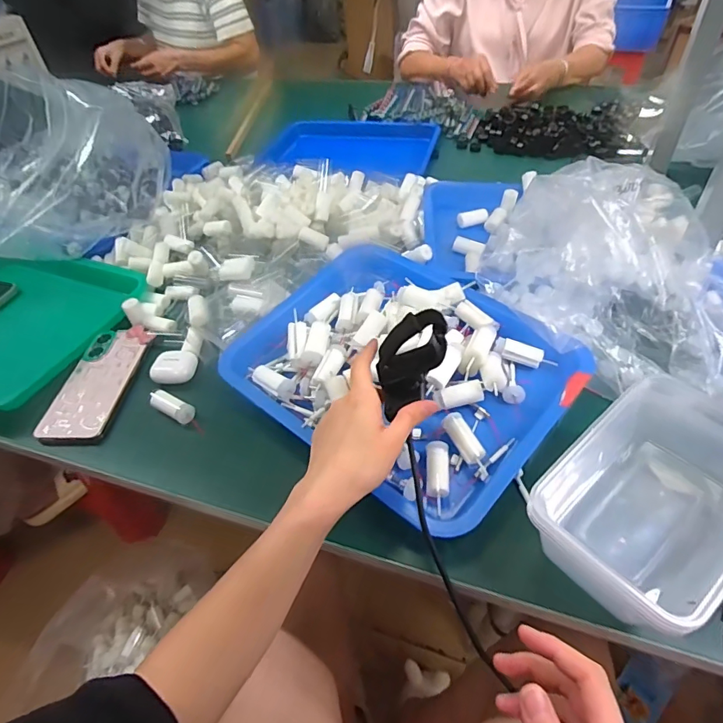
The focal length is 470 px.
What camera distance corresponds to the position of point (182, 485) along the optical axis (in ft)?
1.54

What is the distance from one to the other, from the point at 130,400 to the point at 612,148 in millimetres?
905

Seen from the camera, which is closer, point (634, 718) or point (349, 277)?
point (349, 277)

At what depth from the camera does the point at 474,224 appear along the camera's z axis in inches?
26.26

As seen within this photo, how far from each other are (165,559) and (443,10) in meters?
1.42

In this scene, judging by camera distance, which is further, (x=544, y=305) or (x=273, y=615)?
(x=544, y=305)

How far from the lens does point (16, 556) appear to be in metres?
1.10

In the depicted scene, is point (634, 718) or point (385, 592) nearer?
point (634, 718)

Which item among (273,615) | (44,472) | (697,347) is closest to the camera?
(273,615)

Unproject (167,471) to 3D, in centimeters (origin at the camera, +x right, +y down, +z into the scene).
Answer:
(-19.8, 11.2, 47.4)

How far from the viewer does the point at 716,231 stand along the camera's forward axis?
0.52 meters

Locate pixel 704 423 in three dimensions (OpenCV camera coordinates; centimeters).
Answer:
(28.5, 5.2, 38.8)

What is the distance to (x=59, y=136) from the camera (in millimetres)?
667

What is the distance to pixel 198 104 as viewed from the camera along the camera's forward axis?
1.27 metres

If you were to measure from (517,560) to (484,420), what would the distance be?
0.441 ft

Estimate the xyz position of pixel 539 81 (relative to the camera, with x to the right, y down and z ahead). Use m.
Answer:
(0.384, -0.605, 1.007)

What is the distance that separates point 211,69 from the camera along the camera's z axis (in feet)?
4.80

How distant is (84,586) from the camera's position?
674mm

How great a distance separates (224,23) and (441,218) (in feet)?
3.93

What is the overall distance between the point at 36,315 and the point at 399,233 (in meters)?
0.60

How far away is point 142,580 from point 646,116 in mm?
1271

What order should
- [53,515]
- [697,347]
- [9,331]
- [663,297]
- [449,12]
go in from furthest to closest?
[449,12] → [53,515] → [9,331] → [663,297] → [697,347]

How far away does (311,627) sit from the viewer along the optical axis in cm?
60.0
